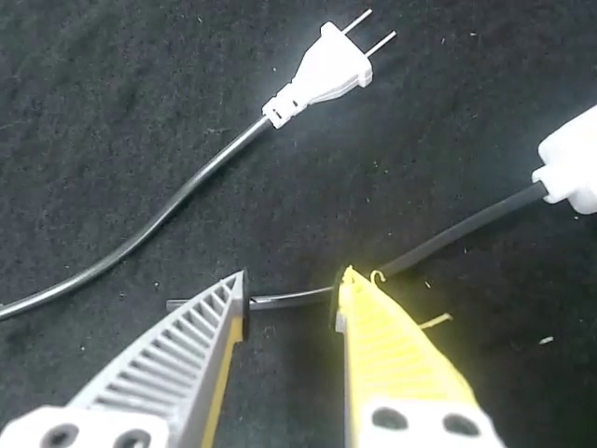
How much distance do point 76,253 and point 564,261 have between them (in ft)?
0.554

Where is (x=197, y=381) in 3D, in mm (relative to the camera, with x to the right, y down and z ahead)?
(-18, 32, 84)

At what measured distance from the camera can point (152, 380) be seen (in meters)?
0.084

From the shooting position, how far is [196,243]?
0.154 meters

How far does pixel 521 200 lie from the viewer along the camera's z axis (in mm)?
139

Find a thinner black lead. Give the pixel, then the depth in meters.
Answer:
(284,299), 0.145 meters

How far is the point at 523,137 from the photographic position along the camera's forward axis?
144mm

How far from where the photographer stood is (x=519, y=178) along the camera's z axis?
14.2 centimetres

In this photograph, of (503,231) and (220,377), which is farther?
(503,231)

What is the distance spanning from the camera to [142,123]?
0.166 meters

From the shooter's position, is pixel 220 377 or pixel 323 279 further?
pixel 323 279

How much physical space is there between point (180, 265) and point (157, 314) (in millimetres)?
19

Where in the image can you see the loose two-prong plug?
(326, 65)

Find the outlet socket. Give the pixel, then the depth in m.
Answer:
(574, 172), 0.126 m

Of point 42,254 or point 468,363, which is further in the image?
point 42,254

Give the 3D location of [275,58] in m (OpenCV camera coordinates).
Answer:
(-0.005, -0.061, 0.163)

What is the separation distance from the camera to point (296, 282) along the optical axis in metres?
0.146

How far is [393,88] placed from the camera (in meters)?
0.154

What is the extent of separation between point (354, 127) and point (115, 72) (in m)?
0.099

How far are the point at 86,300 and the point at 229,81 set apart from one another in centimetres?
9.7
